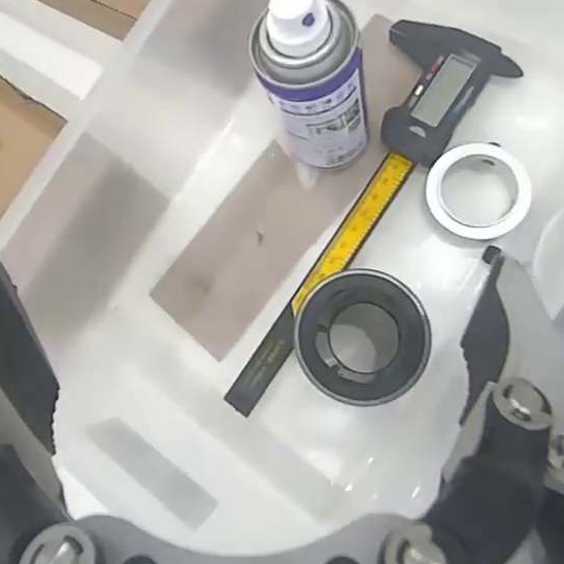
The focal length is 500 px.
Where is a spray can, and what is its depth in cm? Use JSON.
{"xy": [303, 41], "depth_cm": 17.9}
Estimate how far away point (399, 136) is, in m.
0.254
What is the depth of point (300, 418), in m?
0.252
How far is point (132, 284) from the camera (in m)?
0.295
